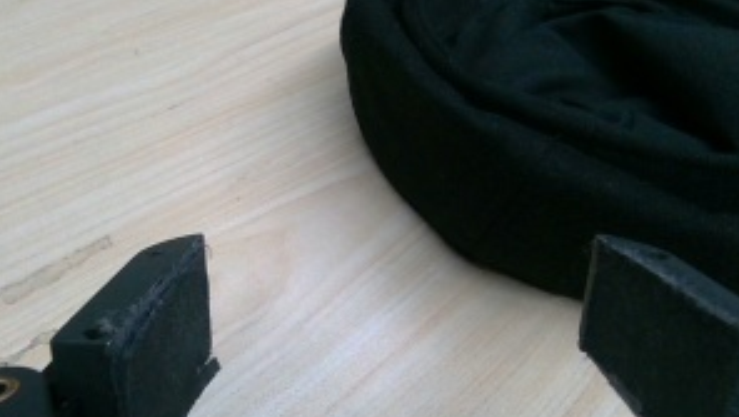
In camera coordinates, the spot at pixel (240, 123) has a depth of 24 cm.
Along the camera's viewing axis, the spot at pixel (458, 318) is 18 cm out.
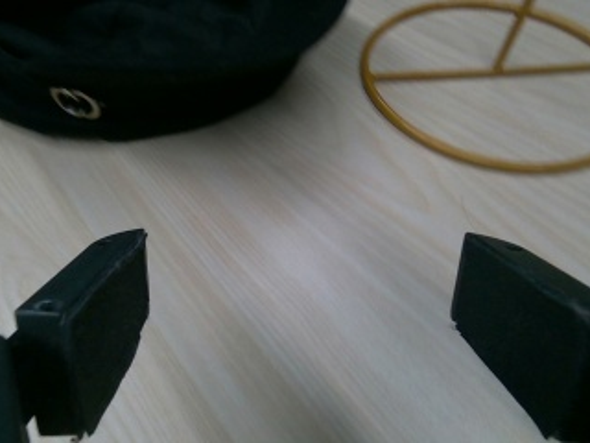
In camera coordinates, the spot at pixel (413, 316) has a depth of 17 cm.
Along the camera's viewing axis, the spot at pixel (214, 130) is 23 cm out.
